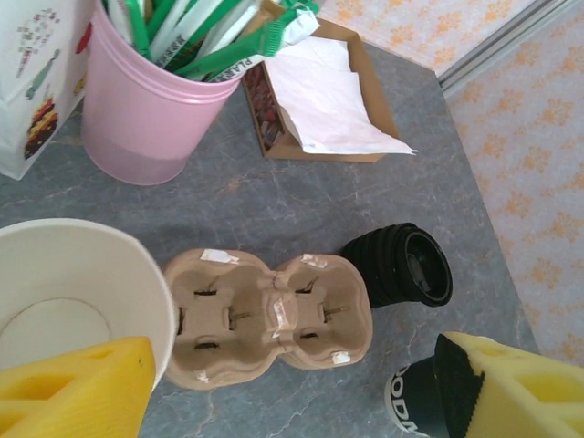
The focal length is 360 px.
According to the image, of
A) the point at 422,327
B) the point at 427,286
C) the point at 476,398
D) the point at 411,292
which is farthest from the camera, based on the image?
the point at 422,327

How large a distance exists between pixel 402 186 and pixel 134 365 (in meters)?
0.567

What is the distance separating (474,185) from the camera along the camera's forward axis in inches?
28.88

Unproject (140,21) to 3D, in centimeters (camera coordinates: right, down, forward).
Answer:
(-8.4, -11.4, 20.5)

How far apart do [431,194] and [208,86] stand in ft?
1.624

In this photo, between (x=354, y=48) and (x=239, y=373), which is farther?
(x=354, y=48)

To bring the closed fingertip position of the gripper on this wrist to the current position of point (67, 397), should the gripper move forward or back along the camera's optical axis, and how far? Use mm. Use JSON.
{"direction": "back", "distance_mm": 30}

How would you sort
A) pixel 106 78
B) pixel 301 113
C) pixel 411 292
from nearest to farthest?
pixel 106 78 < pixel 411 292 < pixel 301 113

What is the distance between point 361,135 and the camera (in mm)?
491

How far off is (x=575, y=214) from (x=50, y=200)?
0.808m

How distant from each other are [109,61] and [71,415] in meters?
0.241

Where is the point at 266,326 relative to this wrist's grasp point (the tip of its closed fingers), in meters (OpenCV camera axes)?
(-0.019, 0.056, 0.211)

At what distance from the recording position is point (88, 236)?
0.158 metres

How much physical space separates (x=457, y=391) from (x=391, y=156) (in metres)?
0.566

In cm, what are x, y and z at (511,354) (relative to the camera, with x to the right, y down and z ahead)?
(4.7, 2.8, 7.5)

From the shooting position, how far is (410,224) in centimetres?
41.3

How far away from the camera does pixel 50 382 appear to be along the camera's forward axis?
7.3 centimetres

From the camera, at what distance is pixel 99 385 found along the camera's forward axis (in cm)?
7.1

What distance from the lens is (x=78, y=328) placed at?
0.232 metres

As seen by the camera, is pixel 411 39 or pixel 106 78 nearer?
pixel 106 78

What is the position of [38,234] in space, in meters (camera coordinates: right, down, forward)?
(-0.103, 0.006, 0.147)

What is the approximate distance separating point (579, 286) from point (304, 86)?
0.606 m

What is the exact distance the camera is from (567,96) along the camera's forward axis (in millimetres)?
669

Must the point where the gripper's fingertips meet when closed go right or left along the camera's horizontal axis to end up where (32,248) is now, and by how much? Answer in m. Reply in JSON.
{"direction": "left", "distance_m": 0.112}

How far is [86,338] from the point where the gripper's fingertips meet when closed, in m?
0.198

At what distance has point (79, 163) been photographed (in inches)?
13.16

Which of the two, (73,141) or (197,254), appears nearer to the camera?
(197,254)
